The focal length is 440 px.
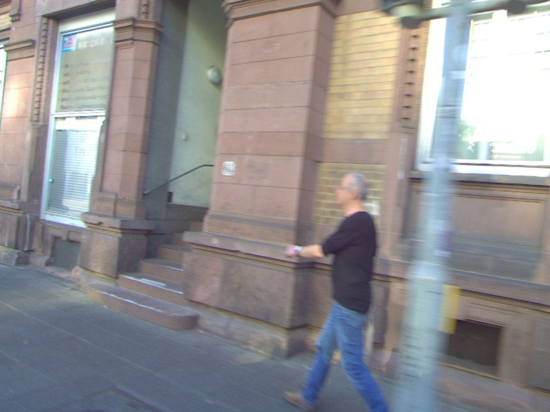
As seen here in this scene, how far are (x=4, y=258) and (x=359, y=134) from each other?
649cm

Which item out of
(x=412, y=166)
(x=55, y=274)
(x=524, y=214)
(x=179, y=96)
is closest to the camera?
(x=524, y=214)

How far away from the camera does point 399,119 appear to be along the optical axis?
397 cm

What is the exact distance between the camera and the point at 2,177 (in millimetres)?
8255

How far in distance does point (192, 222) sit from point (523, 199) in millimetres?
4838

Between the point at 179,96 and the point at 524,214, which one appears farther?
the point at 179,96

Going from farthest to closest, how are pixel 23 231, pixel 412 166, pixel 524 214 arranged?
pixel 23 231 > pixel 412 166 > pixel 524 214

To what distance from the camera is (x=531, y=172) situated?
348 cm

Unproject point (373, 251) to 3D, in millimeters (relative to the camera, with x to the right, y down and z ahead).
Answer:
(650, 288, 2847)

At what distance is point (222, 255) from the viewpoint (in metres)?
4.82

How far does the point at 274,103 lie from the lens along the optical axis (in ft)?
14.9

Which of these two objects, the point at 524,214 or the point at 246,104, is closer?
the point at 524,214

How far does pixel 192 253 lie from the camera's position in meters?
6.04

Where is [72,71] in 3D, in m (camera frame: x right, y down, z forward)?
(-3.15, -2.04, 7.60)

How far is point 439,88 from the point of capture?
1.66m

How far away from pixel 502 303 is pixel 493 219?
680 millimetres

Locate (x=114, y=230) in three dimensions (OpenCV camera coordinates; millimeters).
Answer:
(-2044, 319, 6025)

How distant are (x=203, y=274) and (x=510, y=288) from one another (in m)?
3.09

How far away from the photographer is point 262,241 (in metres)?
4.46

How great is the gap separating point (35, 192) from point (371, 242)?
21.7 feet

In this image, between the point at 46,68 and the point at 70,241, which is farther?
the point at 46,68

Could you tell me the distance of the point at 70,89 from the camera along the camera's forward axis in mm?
7578

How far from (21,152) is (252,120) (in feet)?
16.3
